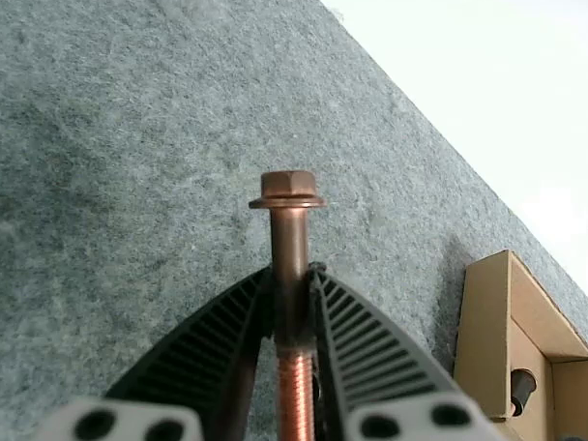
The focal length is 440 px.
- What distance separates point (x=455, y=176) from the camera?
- 45.1 centimeters.
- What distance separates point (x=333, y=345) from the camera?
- 9.3 centimeters.
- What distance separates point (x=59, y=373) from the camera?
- 15.0 centimeters.
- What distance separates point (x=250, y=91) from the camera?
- 28.1 centimeters.
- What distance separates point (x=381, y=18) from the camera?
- 39.9 centimeters.
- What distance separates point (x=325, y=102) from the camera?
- 33.7 centimeters.
